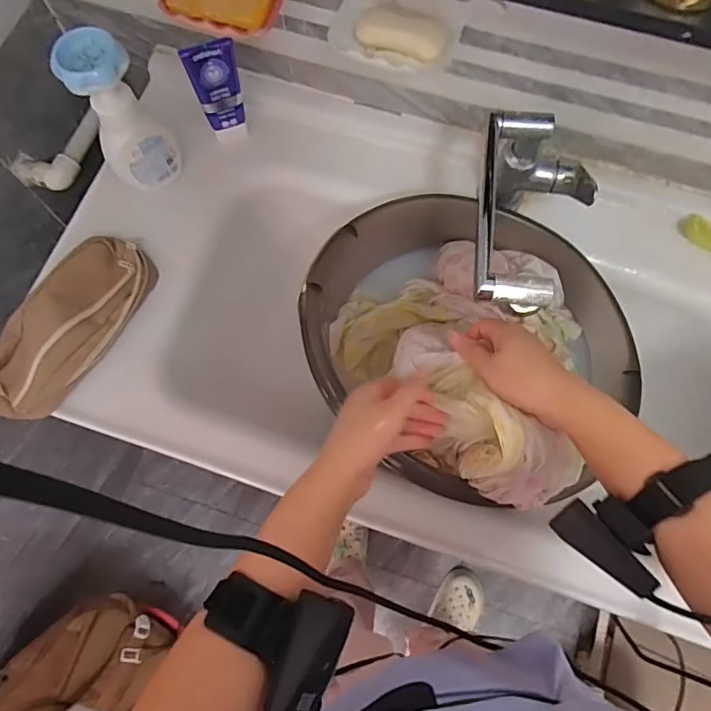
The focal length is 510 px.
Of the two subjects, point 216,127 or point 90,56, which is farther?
point 216,127

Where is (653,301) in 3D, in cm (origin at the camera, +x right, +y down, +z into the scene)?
(37.1, -6.8, 64.1)

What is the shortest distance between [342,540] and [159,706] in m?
1.013

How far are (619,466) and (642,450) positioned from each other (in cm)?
1.9

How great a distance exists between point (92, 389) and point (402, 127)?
1.652 ft

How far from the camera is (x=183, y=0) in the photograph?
539 millimetres

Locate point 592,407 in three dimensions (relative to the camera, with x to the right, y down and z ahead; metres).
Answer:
(0.172, 0.038, 0.372)

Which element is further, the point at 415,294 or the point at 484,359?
the point at 415,294

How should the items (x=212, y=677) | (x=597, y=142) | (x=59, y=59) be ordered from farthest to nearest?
(x=597, y=142) → (x=59, y=59) → (x=212, y=677)

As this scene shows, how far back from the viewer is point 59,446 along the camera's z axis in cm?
110.4

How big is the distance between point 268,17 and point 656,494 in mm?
572

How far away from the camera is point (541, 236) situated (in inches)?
25.39

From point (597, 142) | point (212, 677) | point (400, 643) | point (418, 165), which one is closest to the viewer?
point (212, 677)

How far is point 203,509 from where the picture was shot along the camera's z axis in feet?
4.529

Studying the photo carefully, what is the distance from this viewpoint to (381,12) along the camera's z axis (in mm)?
532

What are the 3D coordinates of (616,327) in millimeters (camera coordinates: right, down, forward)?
(314, -34, 619)

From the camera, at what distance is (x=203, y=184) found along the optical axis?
70.0 centimetres

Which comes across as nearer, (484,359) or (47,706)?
(484,359)

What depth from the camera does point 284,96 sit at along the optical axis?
0.676m

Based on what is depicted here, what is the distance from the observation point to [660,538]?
33.2 cm

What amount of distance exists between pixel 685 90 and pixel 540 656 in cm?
56.7

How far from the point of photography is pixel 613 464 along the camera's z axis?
35.6cm

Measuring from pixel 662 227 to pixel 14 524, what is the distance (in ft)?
4.178
